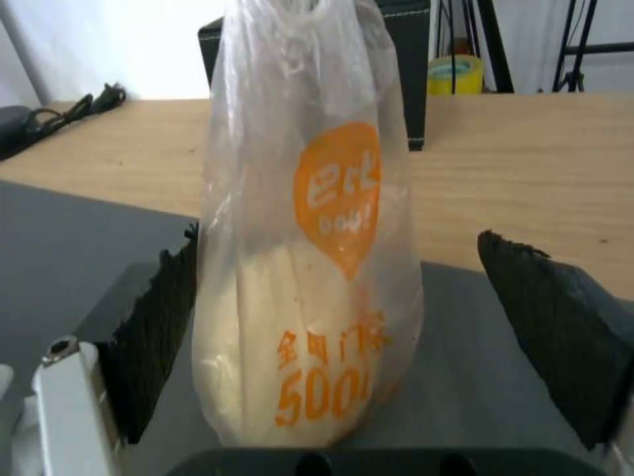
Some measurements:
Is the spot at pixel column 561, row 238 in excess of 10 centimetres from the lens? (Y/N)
Y

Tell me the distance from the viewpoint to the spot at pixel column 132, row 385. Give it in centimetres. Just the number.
7.7

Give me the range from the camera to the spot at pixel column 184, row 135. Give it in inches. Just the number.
16.5

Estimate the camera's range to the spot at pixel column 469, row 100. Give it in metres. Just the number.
0.360

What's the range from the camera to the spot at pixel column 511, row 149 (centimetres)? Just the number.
27.6

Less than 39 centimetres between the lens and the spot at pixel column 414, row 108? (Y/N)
Y

